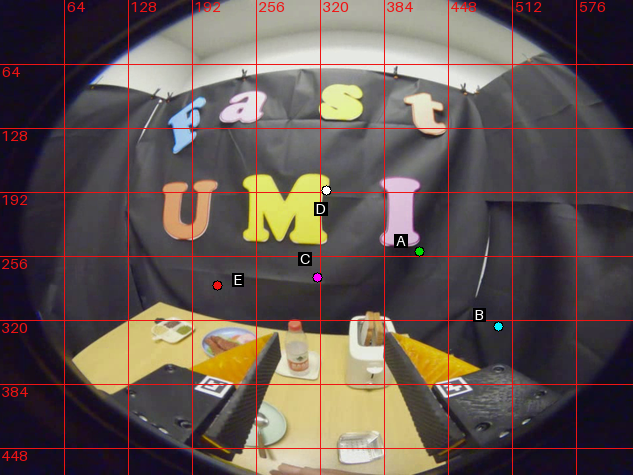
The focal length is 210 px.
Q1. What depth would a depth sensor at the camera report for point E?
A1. 87.0 cm.

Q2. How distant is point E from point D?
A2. 67.8 cm.

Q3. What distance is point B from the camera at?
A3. 51.4 cm.

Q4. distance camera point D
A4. 82.1 cm.

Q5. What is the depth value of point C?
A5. 82.7 cm.

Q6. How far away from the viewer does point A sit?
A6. 78.6 cm.

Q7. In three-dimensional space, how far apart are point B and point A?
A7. 52.1 cm.

